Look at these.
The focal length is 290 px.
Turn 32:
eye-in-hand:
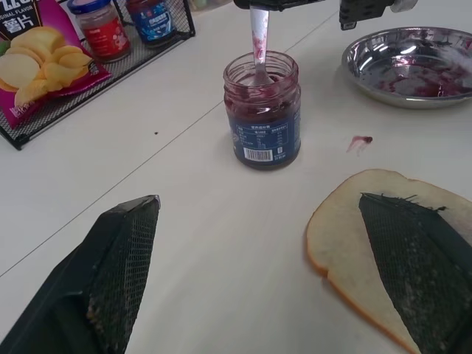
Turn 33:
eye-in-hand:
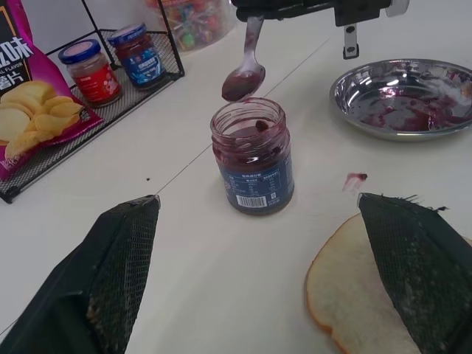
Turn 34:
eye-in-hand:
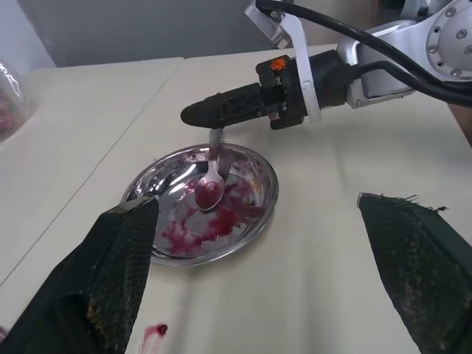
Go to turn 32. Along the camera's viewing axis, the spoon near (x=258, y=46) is 21.1 centimetres out.
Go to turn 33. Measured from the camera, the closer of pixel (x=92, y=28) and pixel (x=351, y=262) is pixel (x=351, y=262).
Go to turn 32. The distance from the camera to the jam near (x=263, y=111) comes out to 19.9 centimetres.
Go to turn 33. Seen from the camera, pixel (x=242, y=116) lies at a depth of 20.9 centimetres.
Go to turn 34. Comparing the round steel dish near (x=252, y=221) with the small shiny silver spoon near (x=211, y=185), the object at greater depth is the small shiny silver spoon.
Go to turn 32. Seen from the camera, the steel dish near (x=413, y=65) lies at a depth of 30.6 centimetres.
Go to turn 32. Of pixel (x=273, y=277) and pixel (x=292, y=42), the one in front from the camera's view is pixel (x=273, y=277).
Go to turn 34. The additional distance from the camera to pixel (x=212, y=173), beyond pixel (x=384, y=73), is 7.8 centimetres.
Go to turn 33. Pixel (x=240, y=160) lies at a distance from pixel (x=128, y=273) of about 13.2 centimetres.
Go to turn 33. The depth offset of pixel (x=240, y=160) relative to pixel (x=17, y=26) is -10.4 centimetres.
